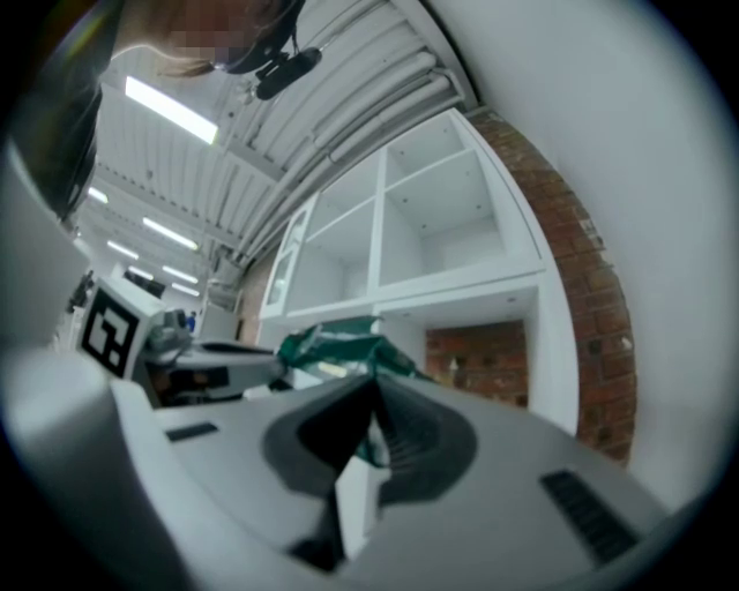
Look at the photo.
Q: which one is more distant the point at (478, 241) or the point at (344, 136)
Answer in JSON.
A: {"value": "point at (344, 136)"}
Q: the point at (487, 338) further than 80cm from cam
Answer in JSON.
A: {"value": false}
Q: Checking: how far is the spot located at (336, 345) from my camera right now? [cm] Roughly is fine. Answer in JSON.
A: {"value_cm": 14}
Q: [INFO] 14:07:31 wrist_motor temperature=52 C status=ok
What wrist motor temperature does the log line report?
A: 52 C
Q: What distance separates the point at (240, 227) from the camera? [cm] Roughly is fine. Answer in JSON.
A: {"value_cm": 256}
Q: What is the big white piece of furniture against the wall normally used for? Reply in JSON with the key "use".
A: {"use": "storing and displaying things on its shelves"}
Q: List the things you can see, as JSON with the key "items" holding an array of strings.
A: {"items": ["gripper fingers", "crinkly green item", "white shelving unit", "brick wall", "ceiling lights", "ceiling pipes", "black and white square marker", "part of a person"]}
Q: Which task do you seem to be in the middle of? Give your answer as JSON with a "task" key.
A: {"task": "handling a crinkly green item with the gripper"}
